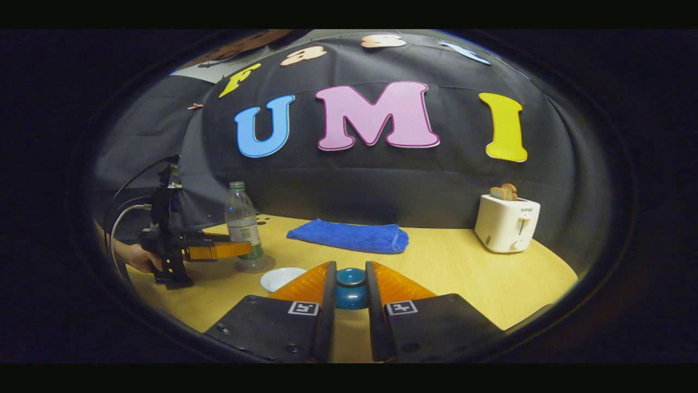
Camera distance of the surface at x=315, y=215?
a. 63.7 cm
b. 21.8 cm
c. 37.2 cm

a.

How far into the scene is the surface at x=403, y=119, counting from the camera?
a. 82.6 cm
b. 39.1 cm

b.

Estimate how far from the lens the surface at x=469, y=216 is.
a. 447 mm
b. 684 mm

a.

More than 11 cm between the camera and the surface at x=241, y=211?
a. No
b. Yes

b.

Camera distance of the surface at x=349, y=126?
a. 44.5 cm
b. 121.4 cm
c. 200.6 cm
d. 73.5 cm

a.

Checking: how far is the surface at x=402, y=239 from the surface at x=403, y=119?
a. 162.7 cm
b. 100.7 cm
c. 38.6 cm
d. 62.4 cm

c.

